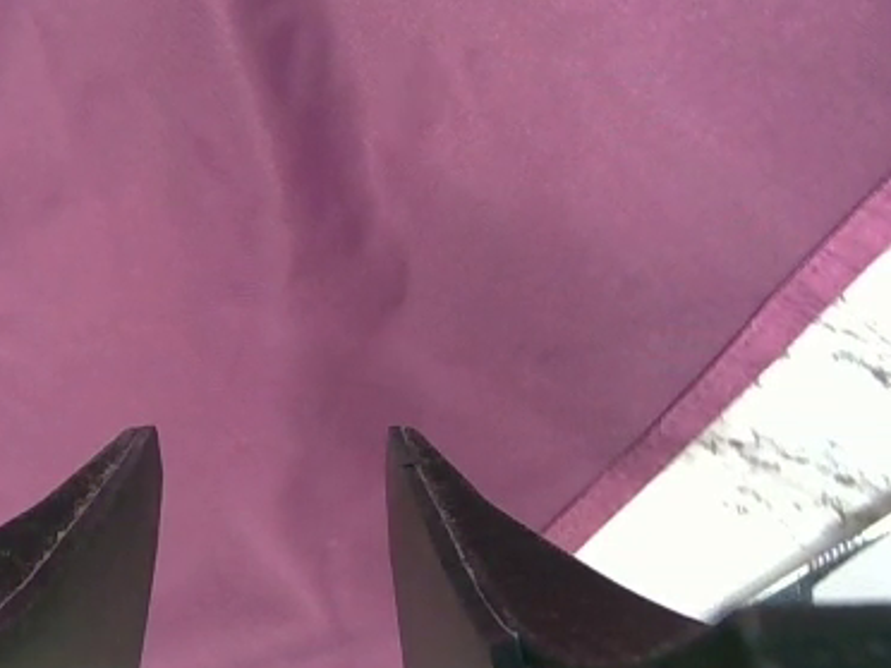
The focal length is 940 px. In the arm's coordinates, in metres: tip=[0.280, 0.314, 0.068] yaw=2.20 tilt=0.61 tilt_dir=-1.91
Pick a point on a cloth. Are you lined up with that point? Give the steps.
Cloth: at (279, 104)
Spot straight below the gripper: (368, 337)
Gap right in the picture ≈ -0.019 m
Gap up in the picture ≈ 0.046 m
Picture right, in the arm's axes = (cos(yaw), sin(yaw)) = (cos(2.20), sin(2.20)) = (-0.589, 0.808)
Picture up, in the arm's axes = (-sin(yaw), cos(yaw)) = (-0.808, -0.589)
Move = gap right · picture right + gap up · picture up = -0.019 · (-0.589, 0.808) + 0.046 · (-0.808, -0.589) = (-0.026, -0.042) m
Target = tip + move = (0.280, 0.314) + (-0.026, -0.042) = (0.254, 0.272) m
Length of the move = √((-0.026)² + (-0.042)²) = 0.049 m
Lined up (within 0.02 m)? 0.049 ≥ 0.02, so no
